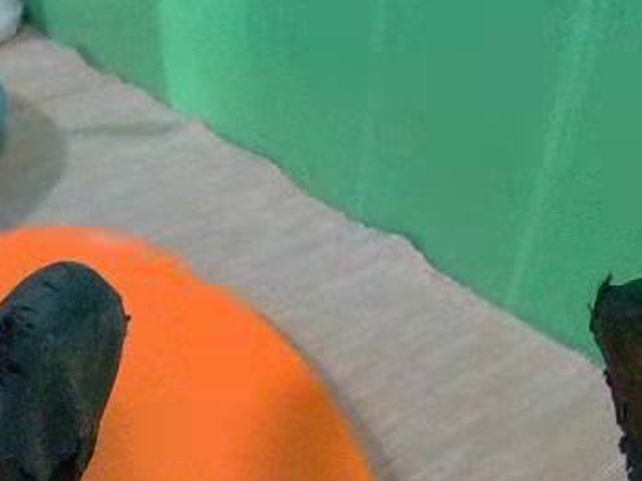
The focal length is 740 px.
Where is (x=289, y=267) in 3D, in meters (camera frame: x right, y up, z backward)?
(-0.013, -0.011, -0.297)

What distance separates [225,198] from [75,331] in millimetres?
259

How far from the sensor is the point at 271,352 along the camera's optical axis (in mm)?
238

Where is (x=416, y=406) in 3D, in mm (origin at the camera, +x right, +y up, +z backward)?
(31, -54, -238)

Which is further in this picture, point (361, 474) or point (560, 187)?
point (560, 187)

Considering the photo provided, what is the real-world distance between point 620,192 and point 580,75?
0.123 ft

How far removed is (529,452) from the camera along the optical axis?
22.3cm

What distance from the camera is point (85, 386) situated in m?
0.087

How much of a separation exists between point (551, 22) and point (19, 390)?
19.8cm

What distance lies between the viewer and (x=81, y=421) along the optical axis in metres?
0.084

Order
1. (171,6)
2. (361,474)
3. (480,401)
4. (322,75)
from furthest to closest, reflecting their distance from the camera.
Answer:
(171,6) → (322,75) → (480,401) → (361,474)

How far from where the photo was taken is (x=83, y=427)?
0.085m

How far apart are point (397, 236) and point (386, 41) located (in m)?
0.080

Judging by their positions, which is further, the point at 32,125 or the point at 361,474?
the point at 32,125

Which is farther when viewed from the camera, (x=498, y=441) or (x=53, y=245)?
(x=53, y=245)

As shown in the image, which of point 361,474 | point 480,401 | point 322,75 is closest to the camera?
point 361,474

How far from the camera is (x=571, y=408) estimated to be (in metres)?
0.237

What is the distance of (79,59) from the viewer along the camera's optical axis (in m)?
0.482

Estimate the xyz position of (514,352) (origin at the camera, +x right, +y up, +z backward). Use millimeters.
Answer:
(68, -39, -258)

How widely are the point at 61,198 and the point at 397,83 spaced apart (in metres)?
0.165

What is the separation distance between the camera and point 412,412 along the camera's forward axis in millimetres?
235

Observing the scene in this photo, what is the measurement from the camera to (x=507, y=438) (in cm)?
22.8

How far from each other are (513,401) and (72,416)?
185mm
